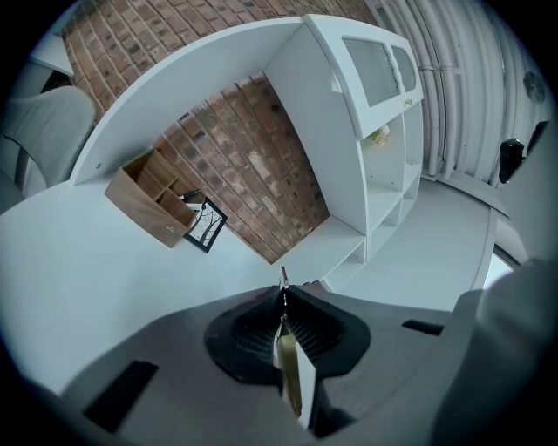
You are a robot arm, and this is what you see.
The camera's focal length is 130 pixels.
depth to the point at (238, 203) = 53.8 cm
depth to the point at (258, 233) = 65.1 cm
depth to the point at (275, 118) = 43.5 cm
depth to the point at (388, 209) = 51.9 cm
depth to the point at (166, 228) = 23.8 cm
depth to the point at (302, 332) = 8.2 cm
